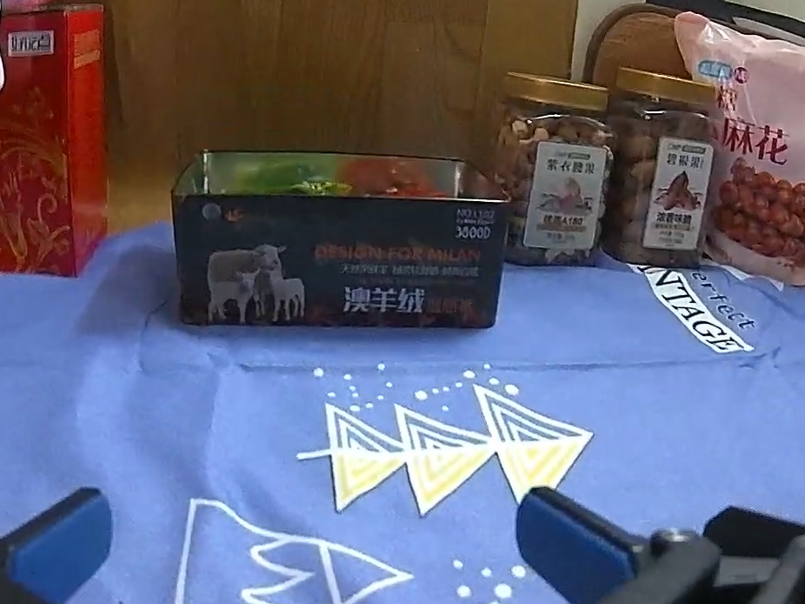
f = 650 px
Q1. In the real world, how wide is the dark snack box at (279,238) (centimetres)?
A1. 19

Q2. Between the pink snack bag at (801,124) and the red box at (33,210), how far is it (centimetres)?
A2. 63

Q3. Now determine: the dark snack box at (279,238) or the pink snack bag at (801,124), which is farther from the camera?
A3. pink snack bag

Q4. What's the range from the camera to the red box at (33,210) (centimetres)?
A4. 42

